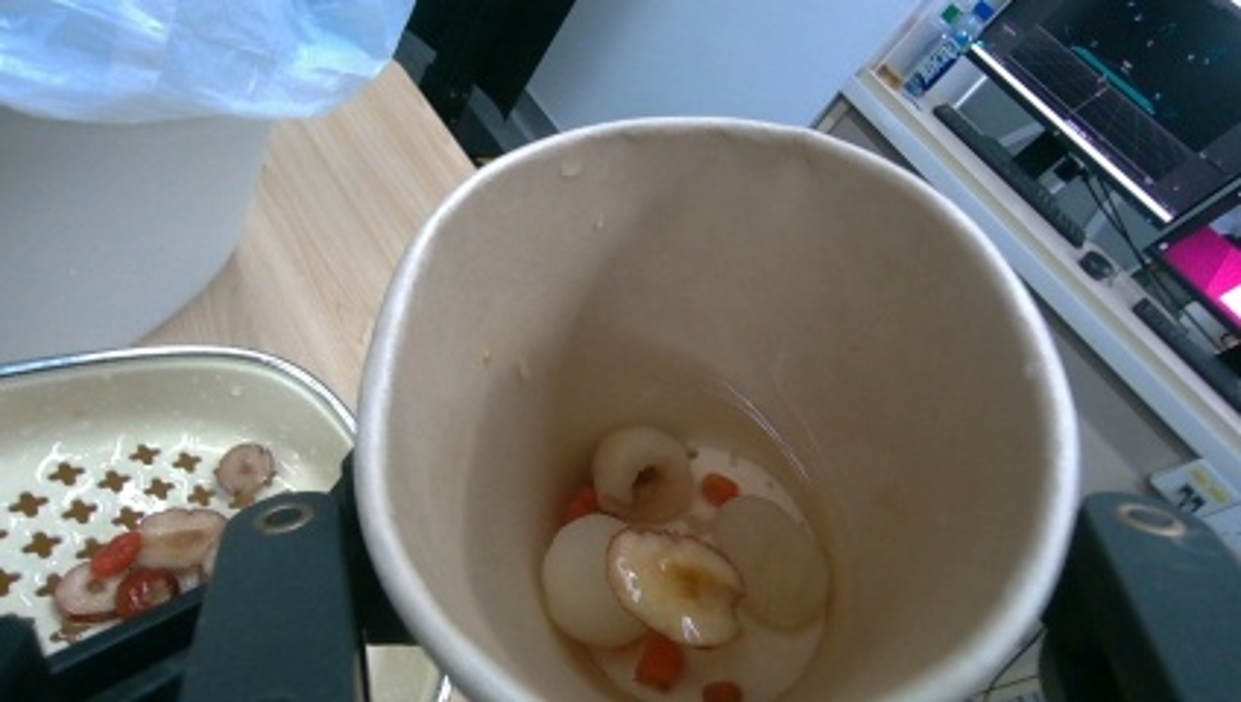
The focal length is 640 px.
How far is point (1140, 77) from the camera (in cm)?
133.7
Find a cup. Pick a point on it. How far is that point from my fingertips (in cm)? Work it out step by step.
Where the fingertips would meet: pixel (669, 387), depth ≈ 11.2 cm
Cup: pixel (703, 279), depth ≈ 12.1 cm
Ahead = object depth − fingertip depth = 12.1 − 11.2 = 0.9 cm
Right of the fingertips ≈ 0.7 cm
Down from the fingertips ≈ -2.0 cm
Straight-line distance = √(ahead² + right² + down²) = √(0.9² + 0.7² + (-2.0)²) = 2.3 cm
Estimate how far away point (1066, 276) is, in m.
1.164
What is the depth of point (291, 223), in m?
0.413
